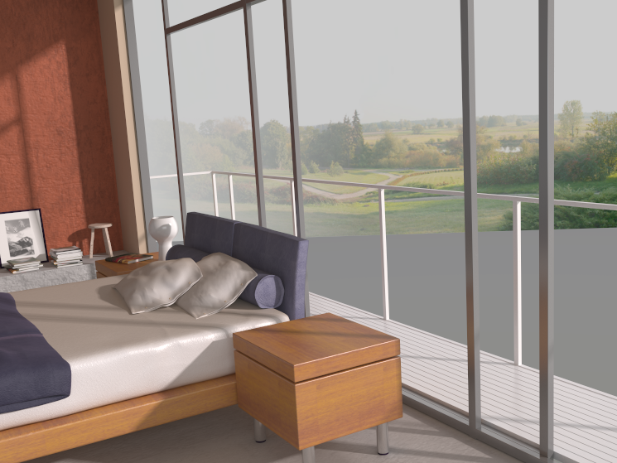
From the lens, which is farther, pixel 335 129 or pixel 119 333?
pixel 335 129

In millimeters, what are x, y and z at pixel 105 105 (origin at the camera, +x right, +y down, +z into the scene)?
(-2141, -1329, 7921)

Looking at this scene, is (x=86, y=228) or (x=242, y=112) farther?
(x=242, y=112)

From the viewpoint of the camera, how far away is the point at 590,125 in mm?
22679

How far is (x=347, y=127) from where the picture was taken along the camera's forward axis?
24.0 meters

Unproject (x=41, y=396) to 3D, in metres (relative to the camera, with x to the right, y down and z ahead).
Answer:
(-1.16, 0.72, 3.24)

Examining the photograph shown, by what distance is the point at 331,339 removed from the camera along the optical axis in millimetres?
3420

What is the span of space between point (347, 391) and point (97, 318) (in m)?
1.58

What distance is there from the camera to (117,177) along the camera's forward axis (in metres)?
8.01

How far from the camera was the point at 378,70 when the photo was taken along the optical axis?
2352 cm

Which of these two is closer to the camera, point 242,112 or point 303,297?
point 303,297

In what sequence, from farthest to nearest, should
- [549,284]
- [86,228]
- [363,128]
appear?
1. [363,128]
2. [86,228]
3. [549,284]

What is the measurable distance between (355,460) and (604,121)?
21664mm

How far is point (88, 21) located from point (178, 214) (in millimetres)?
17862

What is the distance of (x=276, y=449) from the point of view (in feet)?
11.7

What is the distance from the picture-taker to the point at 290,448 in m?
3.58

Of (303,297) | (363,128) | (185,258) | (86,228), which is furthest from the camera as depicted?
(363,128)

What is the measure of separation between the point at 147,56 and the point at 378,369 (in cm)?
2303

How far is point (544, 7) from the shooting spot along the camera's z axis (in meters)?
2.90

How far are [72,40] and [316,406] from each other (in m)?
5.82

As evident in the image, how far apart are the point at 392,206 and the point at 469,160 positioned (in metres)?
20.9

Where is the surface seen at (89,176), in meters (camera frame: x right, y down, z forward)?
(-2.32, -0.58, 7.91)

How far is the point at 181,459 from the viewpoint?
3.55 metres
